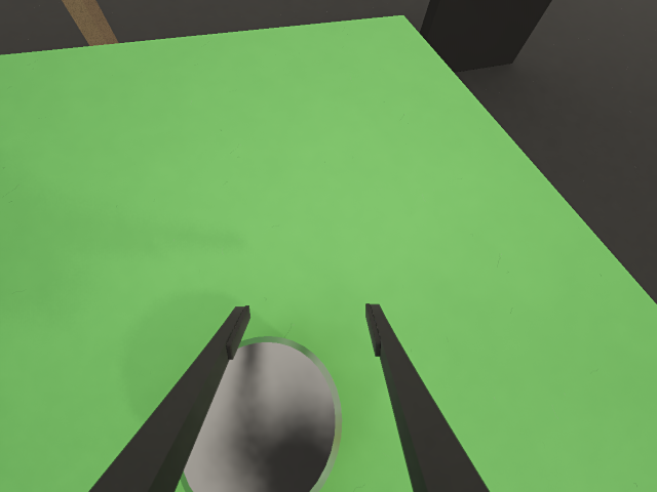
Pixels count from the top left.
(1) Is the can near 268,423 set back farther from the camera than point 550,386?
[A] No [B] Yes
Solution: A
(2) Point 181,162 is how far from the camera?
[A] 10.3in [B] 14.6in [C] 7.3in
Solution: A
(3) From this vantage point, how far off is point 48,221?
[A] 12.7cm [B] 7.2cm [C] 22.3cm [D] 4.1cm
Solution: C
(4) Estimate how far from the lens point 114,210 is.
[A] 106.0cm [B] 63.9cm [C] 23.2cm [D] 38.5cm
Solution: C
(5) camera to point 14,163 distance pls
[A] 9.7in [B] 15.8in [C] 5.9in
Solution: A
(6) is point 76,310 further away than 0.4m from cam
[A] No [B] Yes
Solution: A
